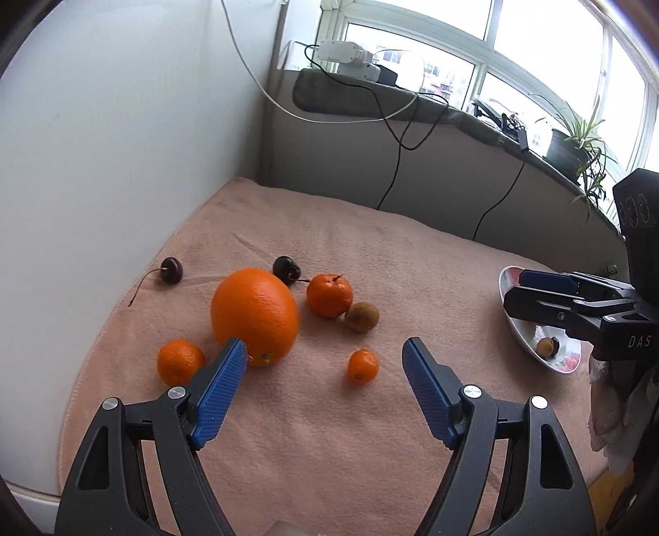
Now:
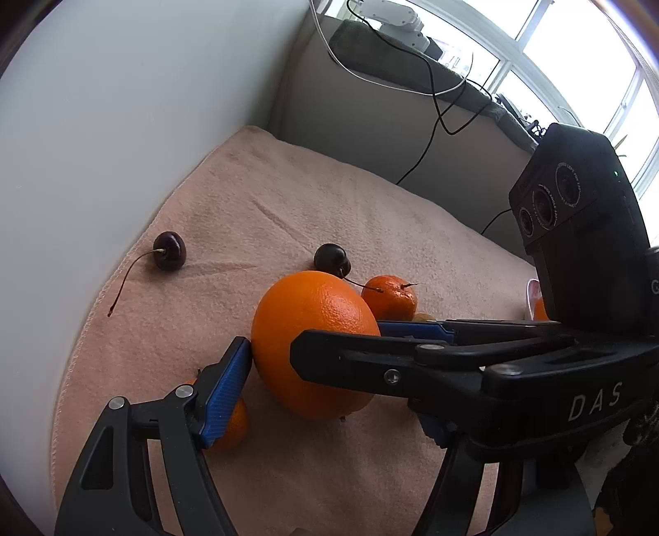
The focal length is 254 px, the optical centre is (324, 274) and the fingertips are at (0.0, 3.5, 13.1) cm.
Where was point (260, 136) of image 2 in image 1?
[244, 184]
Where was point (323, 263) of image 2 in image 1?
[275, 271]
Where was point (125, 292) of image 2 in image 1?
[140, 296]
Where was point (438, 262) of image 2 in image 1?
[395, 263]
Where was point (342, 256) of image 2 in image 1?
[290, 264]
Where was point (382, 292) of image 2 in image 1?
[317, 284]
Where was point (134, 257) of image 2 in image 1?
[147, 273]
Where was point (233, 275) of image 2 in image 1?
[214, 284]
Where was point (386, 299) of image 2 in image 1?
[317, 289]
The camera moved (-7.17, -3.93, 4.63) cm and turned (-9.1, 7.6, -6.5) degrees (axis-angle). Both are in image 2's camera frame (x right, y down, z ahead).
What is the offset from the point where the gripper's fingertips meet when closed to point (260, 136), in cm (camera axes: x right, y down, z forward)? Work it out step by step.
Same point in image 1: (244, 184)
Lens distortion: noticeable, but triangulation still works here
Without the rotation = (244, 184) rotated by (9.1, -7.6, 6.5) degrees = (212, 117)
Shift in x = 212 − 260 = -48 px
Pixels from centre = 212 − 324 = -112 px
Depth = (focal length × move right − pixels from centre × move ahead) / shift = (254 × (-7.17) − (-112) × 4.63) / (-48) = (-1821.18 − (-518.56)) / (-48) = -1302.62 / (-48) = 27.1 cm
Right of the camera ≈ -7.9 cm
Down from the camera ≈ -16.9 cm
Offset = (right, down, depth) − fingertips = (-7.9, -16.9, 27.1) − (0.0, 3.5, 13.1) = (-7.9, -20.4, 14.0) cm
If I closed now, would that point be between the fingertips? no
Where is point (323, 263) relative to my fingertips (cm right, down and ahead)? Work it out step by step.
Same point in image 1: (275, 271)
Lens distortion: small
Without the rotation = (275, 271) rotated by (9.1, -7.6, 6.5) degrees = (241, 222)
Shift in x = 241 − 323 = -82 px
Pixels from centre = 241 − 324 = -83 px
Depth = (focal length × move right − pixels from centre × move ahead) / shift = (254 × (-7.17) − (-83) × 4.63) / (-82) = (-1821.18 − (-384.29)) / (-82) = -1436.89 / (-82) = 17.5 cm
Right of the camera = (x − centre x) × depth / focal length = (323 − 324) × 17.5 / 254 = -0.1 cm
Down from the camera = (y − centre y) × depth / focal length = (263 − 274) × 17.5 / 254 = -0.8 cm
Offset = (right, down, depth) − fingertips = (-0.1, -0.8, 17.5) − (0.0, 3.5, 13.1) = (-0.1, -4.3, 4.4) cm
If I closed now, would that point be between the fingertips? no
